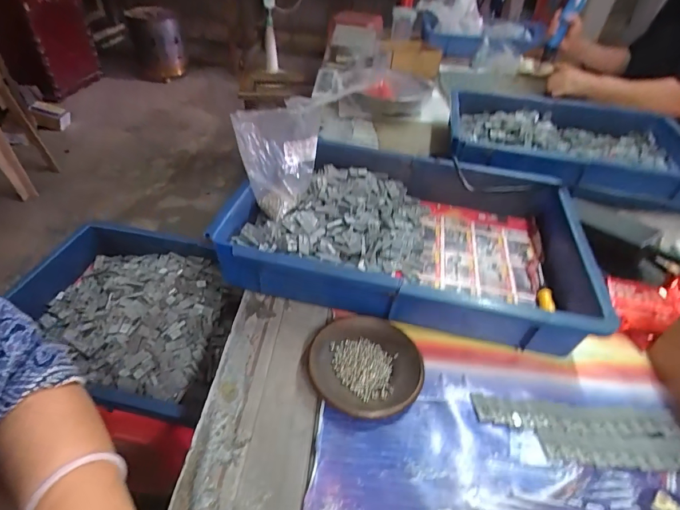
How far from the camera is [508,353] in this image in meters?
0.436

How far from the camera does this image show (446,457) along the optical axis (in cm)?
35.0

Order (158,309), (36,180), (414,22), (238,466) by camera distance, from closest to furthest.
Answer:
(238,466) → (158,309) → (414,22) → (36,180)

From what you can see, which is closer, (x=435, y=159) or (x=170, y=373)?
(x=170, y=373)

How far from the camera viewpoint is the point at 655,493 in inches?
13.47

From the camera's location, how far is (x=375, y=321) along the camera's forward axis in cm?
44.0

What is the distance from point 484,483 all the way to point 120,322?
504mm

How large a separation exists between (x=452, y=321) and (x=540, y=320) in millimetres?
86

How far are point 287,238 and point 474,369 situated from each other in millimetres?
251

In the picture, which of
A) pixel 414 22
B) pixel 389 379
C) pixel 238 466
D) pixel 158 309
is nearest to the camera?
pixel 238 466

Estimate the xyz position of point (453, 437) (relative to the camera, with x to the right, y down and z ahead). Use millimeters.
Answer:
(103, 166, 363)

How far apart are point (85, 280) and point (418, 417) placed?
0.609m

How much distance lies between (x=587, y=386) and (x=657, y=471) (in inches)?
3.38

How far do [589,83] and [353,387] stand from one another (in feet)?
3.094

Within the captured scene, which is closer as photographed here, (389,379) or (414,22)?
(389,379)

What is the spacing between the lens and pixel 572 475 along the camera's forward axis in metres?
0.347

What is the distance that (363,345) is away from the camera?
41.6cm

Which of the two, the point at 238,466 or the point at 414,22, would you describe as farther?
the point at 414,22

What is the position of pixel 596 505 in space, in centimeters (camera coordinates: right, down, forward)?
(21.5, 20.9, 33.2)

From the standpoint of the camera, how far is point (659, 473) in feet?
1.158

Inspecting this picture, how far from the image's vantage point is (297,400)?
1.249 ft

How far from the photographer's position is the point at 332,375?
393 mm

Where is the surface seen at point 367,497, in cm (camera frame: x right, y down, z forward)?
(2.2, 19.6, 32.3)
